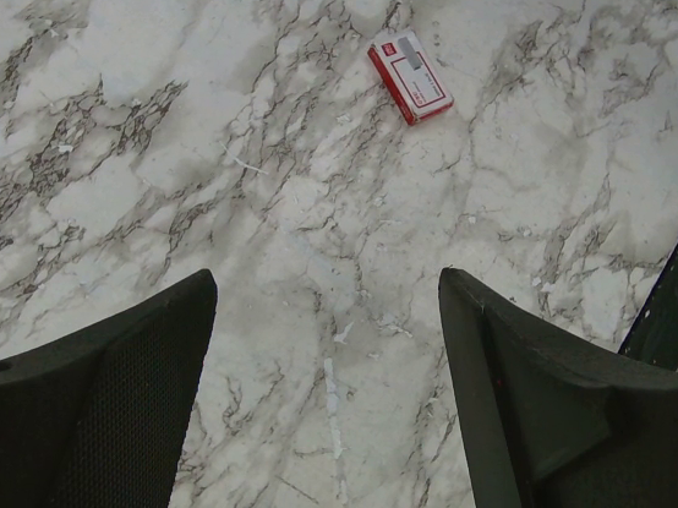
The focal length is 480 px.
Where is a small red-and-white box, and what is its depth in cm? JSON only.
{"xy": [415, 86], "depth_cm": 36.3}
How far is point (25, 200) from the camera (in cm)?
30.4
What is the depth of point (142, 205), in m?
0.32
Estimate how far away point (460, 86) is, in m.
0.39
